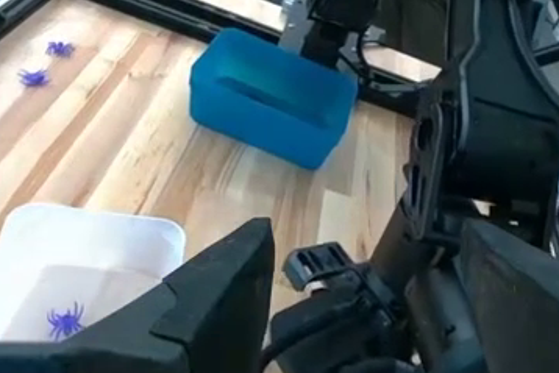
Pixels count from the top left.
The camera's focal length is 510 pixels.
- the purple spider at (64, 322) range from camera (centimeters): 38.4
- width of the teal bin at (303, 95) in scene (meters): 0.183
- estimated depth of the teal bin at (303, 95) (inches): 26.1
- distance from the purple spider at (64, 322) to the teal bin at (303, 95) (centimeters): 38.6
